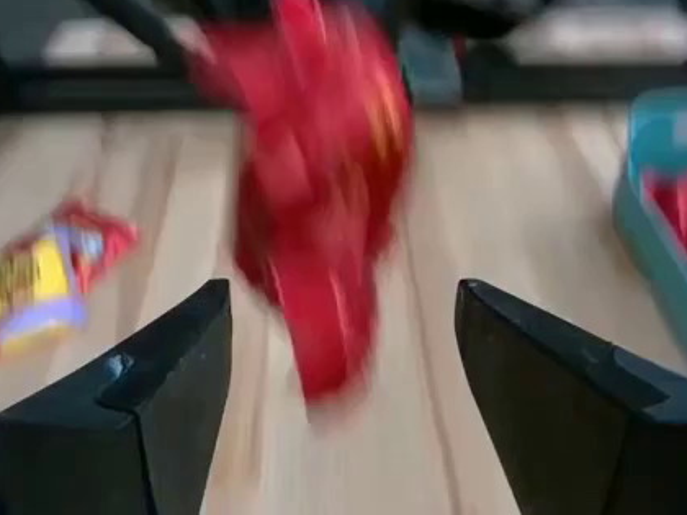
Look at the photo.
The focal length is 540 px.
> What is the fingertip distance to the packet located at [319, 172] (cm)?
Approximately 4.0 cm.
